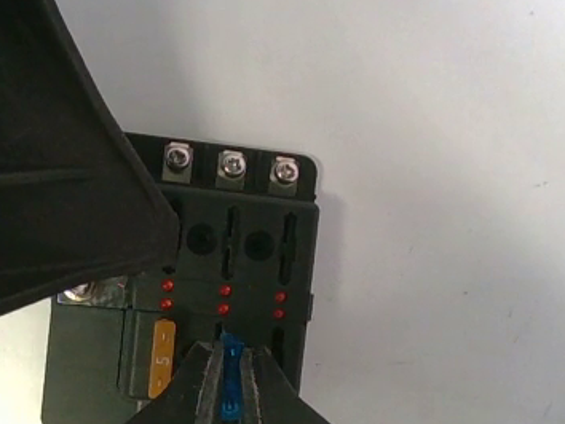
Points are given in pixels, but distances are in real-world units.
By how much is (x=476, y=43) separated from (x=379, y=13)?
0.108 ft

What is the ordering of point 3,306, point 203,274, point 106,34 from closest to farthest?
point 3,306 < point 203,274 < point 106,34

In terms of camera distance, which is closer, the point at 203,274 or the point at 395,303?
the point at 203,274

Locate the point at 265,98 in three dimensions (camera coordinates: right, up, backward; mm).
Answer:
(-5, 33, -191)

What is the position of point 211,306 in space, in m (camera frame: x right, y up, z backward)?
(-0.019, -0.025, -0.162)

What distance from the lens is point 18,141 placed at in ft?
0.34

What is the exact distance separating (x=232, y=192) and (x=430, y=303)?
0.249ft

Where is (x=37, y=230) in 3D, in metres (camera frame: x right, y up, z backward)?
(-0.044, -0.003, -0.109)

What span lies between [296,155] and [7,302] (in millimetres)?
100

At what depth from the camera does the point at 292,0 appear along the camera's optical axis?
0.638 feet

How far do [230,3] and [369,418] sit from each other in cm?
13.2

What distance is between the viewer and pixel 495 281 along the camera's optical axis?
204 mm

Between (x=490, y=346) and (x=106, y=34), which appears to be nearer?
(x=106, y=34)

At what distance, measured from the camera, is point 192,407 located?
0.328ft

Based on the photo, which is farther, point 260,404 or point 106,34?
point 106,34

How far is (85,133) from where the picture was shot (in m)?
0.12

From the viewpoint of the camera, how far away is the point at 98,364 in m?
0.16

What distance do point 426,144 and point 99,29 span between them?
10.4 centimetres

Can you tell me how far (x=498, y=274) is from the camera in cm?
20.5

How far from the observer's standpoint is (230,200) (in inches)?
6.49

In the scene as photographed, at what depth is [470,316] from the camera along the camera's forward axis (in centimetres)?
20.2

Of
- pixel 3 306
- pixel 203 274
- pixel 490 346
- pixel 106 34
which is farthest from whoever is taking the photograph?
pixel 490 346

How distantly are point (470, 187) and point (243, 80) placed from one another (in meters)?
0.08
